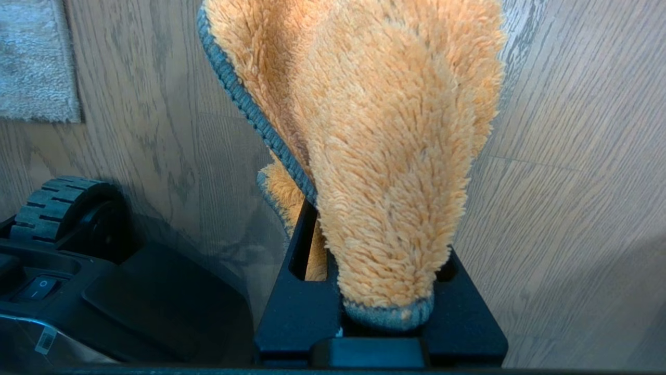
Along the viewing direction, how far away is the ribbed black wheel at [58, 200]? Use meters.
Roughly 0.381 m.
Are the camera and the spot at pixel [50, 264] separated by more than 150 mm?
yes
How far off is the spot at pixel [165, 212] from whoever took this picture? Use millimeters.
I'd say 485 mm.
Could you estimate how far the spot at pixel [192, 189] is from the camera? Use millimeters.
I'd say 464 mm.
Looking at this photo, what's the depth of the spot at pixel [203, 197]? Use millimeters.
Close to 468 mm.
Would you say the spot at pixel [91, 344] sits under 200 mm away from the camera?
no
